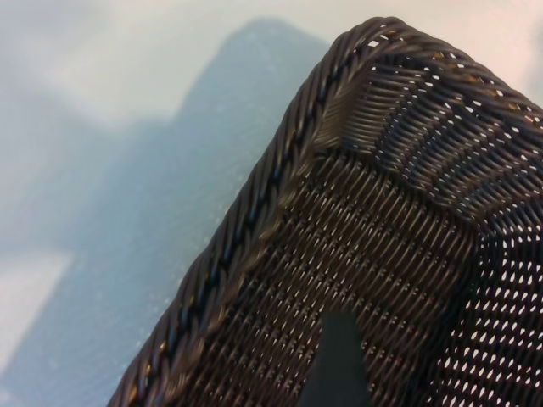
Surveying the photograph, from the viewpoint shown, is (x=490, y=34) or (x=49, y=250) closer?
(x=49, y=250)

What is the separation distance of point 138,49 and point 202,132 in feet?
0.234

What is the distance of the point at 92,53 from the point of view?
29.3cm

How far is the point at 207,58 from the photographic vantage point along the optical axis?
1.016ft

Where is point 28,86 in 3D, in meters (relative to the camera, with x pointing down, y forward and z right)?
(-0.067, 0.281, -0.158)

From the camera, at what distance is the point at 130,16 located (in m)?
0.304

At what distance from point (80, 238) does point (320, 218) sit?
0.500ft

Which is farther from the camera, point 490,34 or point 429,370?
point 490,34

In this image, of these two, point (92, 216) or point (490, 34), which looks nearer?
point (92, 216)

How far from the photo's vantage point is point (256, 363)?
271 mm

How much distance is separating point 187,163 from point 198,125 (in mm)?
28

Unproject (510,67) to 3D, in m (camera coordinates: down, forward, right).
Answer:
(-0.104, 0.367, 0.194)

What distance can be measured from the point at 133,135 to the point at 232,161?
0.218ft

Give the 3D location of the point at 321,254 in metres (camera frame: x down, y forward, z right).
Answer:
(0.041, 0.290, 0.029)

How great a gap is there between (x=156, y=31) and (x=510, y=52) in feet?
0.941

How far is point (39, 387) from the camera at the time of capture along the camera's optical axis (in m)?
0.252

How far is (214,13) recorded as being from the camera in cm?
31.8

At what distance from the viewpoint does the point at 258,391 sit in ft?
0.882

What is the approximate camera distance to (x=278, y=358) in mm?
274

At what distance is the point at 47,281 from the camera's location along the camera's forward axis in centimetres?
26.6

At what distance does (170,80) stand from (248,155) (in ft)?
0.240
